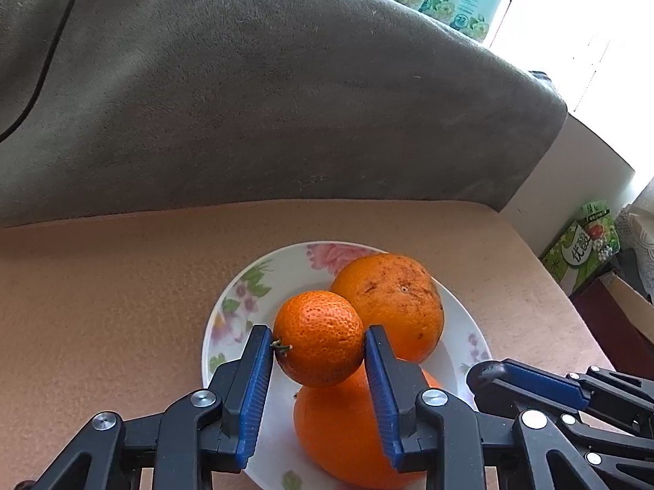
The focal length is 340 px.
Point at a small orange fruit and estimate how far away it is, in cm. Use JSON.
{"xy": [317, 327], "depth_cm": 10.9}
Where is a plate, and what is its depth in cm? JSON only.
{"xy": [253, 298], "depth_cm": 18.8}
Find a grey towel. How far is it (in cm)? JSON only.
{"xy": [204, 78], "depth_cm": 16.0}
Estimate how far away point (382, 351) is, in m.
0.100
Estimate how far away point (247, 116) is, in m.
0.190
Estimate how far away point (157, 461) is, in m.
0.054
